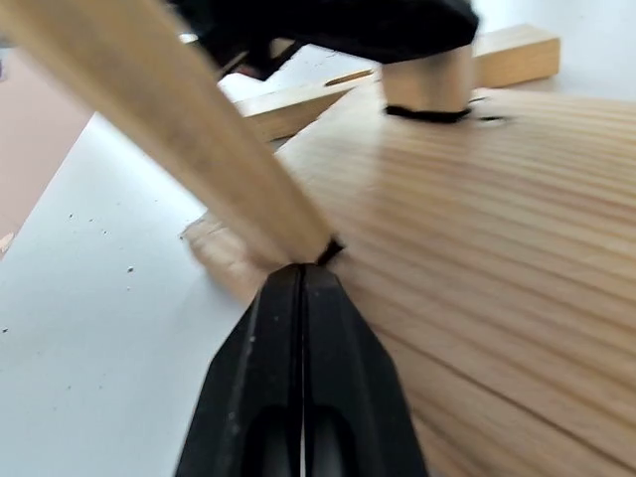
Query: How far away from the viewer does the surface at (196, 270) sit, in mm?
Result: 147 mm.
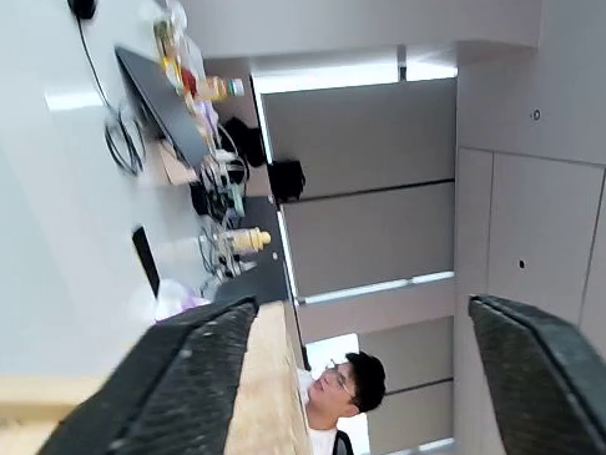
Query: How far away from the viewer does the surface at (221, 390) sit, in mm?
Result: 80 mm.
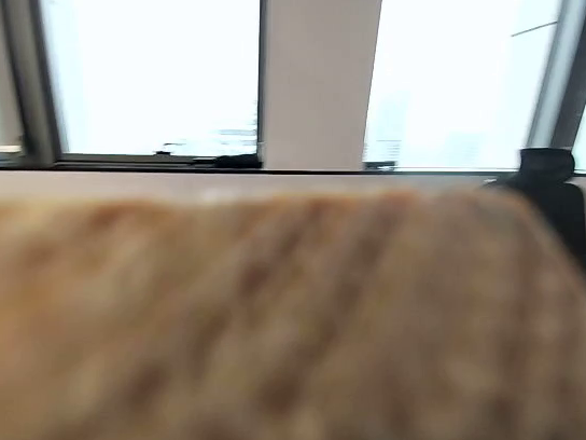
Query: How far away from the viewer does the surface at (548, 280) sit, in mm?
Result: 62 mm.
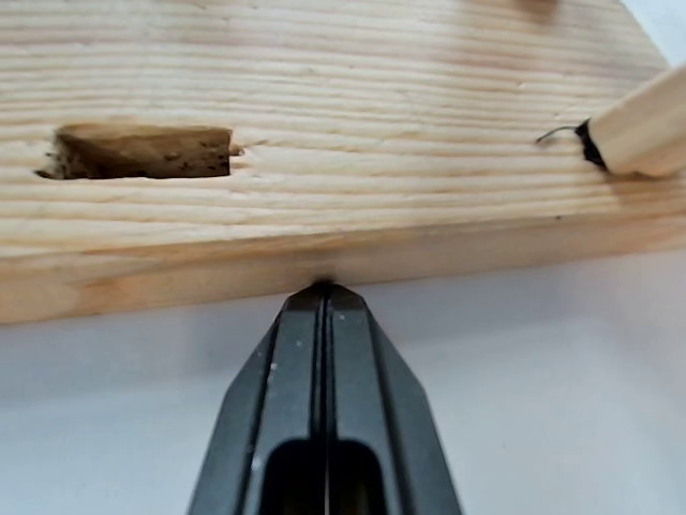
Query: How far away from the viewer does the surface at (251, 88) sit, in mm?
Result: 91 mm.
